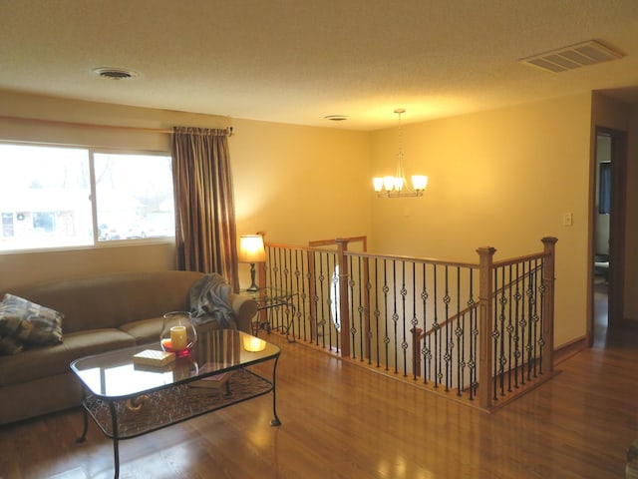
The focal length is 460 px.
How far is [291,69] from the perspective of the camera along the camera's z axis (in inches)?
127

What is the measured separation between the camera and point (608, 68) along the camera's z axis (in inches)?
135

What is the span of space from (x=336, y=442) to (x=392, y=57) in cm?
245

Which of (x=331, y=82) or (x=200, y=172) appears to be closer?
(x=331, y=82)

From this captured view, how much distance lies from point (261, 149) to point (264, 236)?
39.3 inches

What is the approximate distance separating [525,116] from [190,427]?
4.18 meters

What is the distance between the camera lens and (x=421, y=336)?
5230 mm

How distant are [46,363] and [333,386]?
6.66 ft

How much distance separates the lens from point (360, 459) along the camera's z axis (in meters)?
2.59

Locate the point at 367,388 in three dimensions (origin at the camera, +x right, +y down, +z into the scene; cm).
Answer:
(37, 114, 354)

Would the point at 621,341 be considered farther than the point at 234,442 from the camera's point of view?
Yes

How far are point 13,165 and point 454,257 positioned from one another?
455cm

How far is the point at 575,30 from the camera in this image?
2.64 meters

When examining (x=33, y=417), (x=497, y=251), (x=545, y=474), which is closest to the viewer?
(x=545, y=474)

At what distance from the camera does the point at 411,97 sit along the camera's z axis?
421 centimetres

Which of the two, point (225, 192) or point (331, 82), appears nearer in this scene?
point (331, 82)

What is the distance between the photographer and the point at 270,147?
17.7ft

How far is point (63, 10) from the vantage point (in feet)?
7.23

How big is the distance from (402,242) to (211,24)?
4179 mm

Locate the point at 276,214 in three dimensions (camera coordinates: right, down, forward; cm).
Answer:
(-50, -30, 547)

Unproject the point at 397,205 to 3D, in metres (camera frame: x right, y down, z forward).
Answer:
(1.03, -0.45, 6.06)

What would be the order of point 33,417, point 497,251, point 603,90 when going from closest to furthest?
point 33,417 → point 603,90 → point 497,251

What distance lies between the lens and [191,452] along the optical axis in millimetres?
2697
